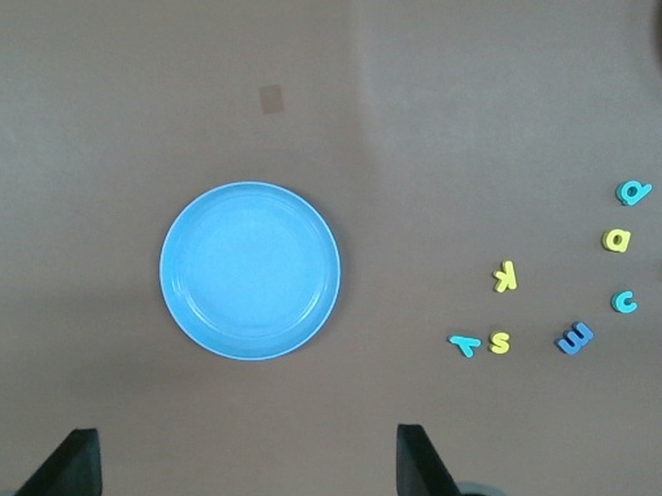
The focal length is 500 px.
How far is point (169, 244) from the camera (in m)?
0.55
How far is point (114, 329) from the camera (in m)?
0.58
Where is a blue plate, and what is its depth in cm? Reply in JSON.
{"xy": [251, 272], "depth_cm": 56.7}
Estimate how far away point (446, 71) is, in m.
0.55
